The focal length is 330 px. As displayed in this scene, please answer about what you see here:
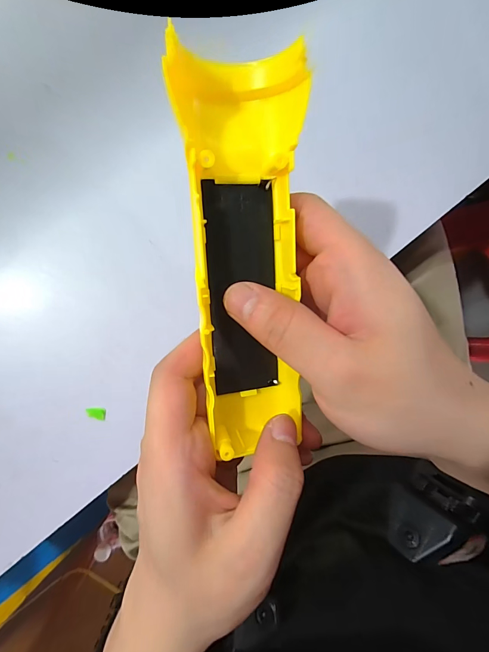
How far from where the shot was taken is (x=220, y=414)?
15.5cm

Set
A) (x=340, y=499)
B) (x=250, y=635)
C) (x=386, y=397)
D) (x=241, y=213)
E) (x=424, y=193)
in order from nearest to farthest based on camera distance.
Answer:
(x=386, y=397), (x=241, y=213), (x=250, y=635), (x=340, y=499), (x=424, y=193)

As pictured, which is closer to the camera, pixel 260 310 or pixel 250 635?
pixel 260 310

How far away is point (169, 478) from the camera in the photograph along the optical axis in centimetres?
12.5

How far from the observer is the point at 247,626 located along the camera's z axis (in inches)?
7.37

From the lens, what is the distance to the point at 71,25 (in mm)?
269

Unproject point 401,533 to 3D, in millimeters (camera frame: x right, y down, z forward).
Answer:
(80, 107, 170)

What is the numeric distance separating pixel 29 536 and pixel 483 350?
0.755m

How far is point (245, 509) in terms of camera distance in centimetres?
12.5

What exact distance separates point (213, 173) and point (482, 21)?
334 mm

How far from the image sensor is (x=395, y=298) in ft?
0.392

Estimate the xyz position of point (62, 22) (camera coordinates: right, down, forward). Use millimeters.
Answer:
(-147, -245, 268)

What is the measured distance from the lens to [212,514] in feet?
0.431

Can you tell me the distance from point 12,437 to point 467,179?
1.449 feet

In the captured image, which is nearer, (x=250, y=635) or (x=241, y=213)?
(x=241, y=213)

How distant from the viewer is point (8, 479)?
27.9 centimetres

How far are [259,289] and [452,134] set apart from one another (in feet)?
0.892

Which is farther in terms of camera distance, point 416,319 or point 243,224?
point 243,224

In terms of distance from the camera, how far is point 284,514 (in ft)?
0.396

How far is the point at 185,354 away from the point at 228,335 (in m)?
0.021

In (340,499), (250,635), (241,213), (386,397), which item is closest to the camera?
(386,397)

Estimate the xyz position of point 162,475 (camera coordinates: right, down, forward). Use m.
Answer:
(-0.031, 0.056, 0.125)
